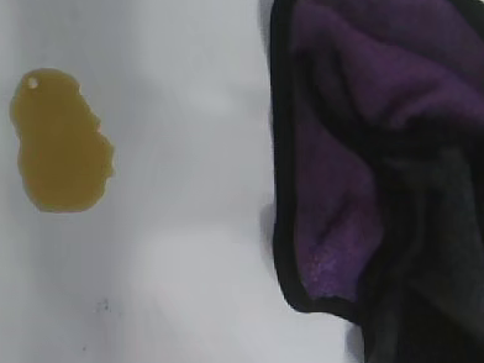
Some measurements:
the stain near (66, 158) estimated length: 7.0 centimeters.
